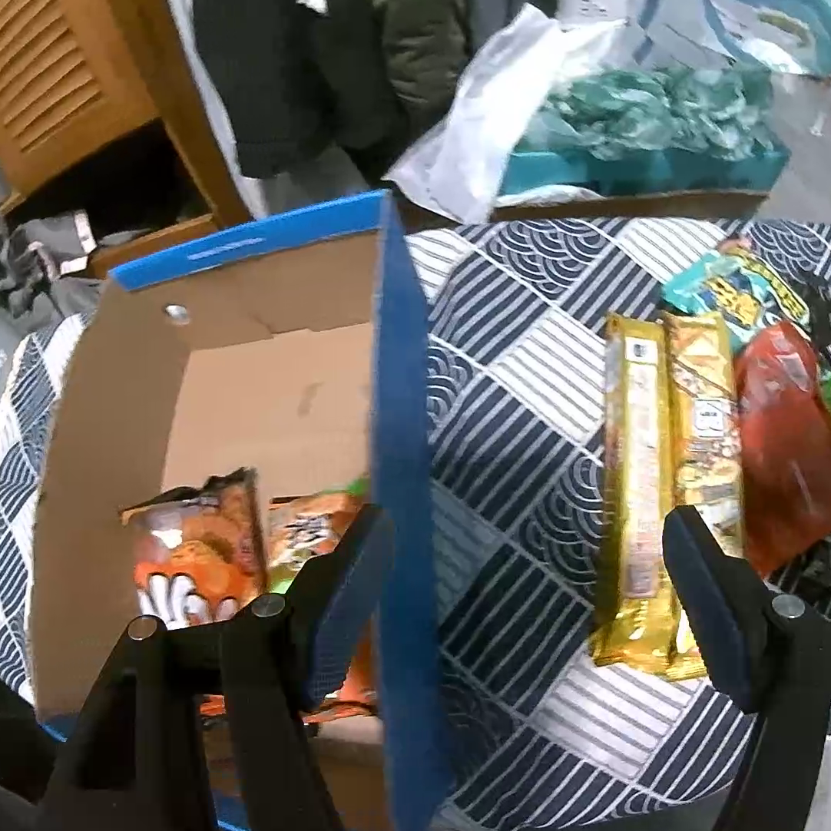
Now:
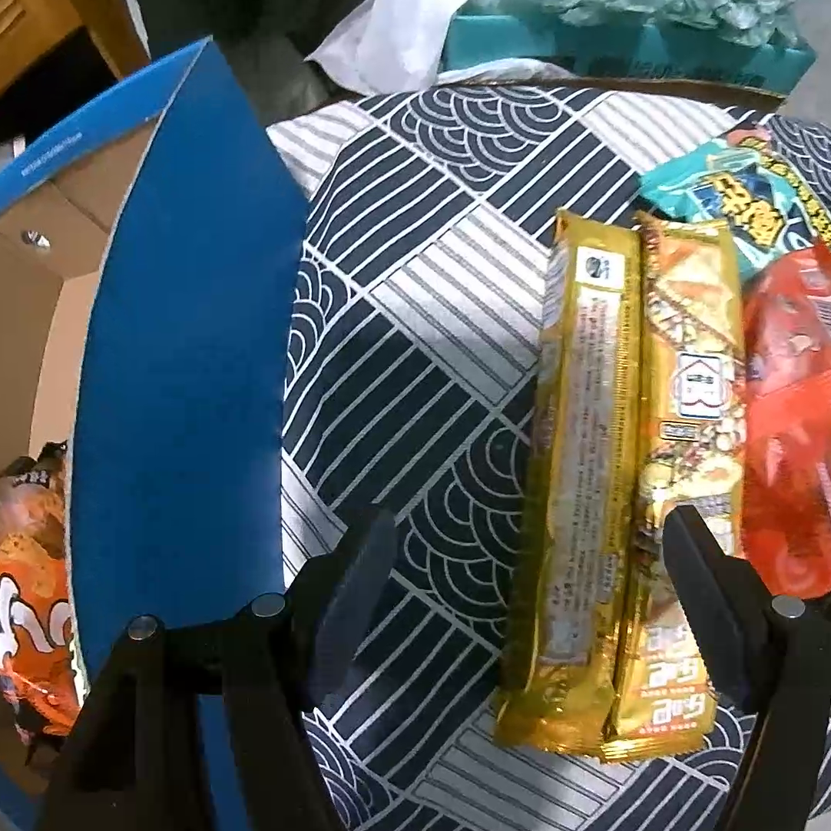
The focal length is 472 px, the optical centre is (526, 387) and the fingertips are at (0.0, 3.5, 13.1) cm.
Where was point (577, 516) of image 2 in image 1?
[640, 501]
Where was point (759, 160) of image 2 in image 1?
[742, 264]
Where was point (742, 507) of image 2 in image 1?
[743, 490]
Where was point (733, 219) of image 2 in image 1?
[725, 309]
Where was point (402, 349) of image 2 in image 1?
[515, 407]
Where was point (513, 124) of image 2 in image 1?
[571, 250]
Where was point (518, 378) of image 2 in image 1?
[592, 425]
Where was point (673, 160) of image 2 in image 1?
[684, 271]
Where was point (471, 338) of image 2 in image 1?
[559, 399]
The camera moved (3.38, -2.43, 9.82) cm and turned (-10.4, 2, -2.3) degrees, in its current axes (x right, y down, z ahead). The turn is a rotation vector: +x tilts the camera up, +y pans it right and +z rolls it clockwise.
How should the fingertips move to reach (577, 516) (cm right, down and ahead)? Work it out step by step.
In image 1: (640, 501)
Lens distortion: small
Without the rotation = (640, 501) rotated by (10.4, -2, 2.3) degrees = (617, 417)
Shift in y = 417 - 516 = -99 px
Pixels from centre = 417 - 387 = 30 px
Depth = (focal length · move down - pixels from centre · move ahead) / shift = (472 · (-2.43) - 30 · 9.82) / (-99) = (-1146.96 - 294.6) / (-99) = -1441.56 / (-99) = 14.6 cm
Right of the camera = (x - centre x) · depth / focal length = (577 - 526) · 14.6 / 472 = 1.6 cm
Down from the camera = (y - centre y) · depth / focal length = (516 - 387) · 14.6 / 472 = 4.0 cm
From the fingertips = (right, down, depth) - fingertips = (1.6, 4.0, 14.6) - (0.0, 3.5, 13.1) = (1.6, 0.5, 1.5) cm
Would the fingertips close on that exact spot? maybe
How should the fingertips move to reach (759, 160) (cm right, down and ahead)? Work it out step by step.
In image 1: (742, 264)
Lens distortion: too large to triangulate
Depth ≈ 20.0 cm
Right of the camera ≈ 11.9 cm
Down from the camera ≈ -11.7 cm
From the fingertips = (right, down, depth) - fingertips = (11.9, -11.7, 20.0) - (0.0, 3.5, 13.1) = (11.9, -15.2, 6.9) cm
Would the fingertips close on that exact spot? no
